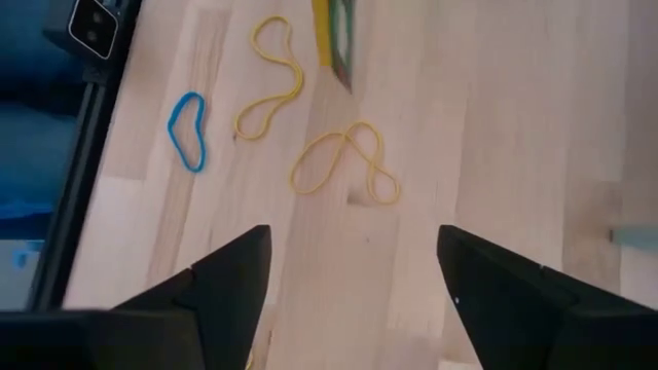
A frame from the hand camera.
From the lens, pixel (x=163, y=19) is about thirty-three centimetres away.
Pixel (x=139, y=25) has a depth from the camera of thirty-three centimetres.
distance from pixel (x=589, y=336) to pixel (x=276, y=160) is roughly twenty-seven centimetres
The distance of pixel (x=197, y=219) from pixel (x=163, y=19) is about twenty centimetres.
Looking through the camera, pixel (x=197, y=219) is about thirty centimetres away.
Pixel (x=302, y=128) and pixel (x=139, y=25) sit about twenty centimetres from each other.
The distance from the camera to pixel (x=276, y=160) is thirty centimetres.
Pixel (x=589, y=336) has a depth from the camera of five centimetres.
